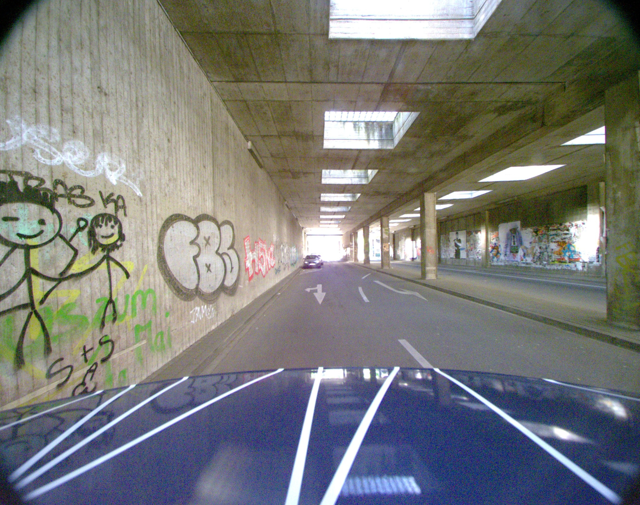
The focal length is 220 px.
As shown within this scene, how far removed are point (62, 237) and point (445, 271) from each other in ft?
61.5

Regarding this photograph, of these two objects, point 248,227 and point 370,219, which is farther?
point 370,219

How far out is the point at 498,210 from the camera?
1660cm

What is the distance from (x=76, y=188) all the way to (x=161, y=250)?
1179mm

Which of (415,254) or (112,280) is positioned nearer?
(112,280)

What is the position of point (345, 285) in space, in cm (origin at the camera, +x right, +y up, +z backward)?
(122, -152, -1112)

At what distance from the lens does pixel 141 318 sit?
2693 millimetres

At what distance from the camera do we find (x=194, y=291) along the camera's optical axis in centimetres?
381

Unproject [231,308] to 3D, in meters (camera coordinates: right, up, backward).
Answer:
(-2.14, -1.27, -5.37)

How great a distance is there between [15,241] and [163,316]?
1737 mm

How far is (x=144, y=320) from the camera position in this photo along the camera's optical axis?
2712 mm

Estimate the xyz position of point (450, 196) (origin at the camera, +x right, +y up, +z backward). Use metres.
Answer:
(8.56, 3.88, -14.84)

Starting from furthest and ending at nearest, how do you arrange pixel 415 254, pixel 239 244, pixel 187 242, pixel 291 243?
pixel 415 254, pixel 291 243, pixel 239 244, pixel 187 242

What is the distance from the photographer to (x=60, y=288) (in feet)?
6.11

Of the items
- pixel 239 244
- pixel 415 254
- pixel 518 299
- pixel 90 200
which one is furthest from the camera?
pixel 415 254

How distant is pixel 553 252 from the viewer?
12.8 meters

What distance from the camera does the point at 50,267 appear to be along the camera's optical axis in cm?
178

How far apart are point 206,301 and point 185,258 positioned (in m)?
1.03

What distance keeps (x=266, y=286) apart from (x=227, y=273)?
3895 mm

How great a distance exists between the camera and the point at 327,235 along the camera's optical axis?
153 feet

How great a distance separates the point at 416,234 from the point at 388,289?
2411 cm

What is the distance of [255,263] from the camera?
7.58m

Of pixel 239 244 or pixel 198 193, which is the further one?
pixel 239 244
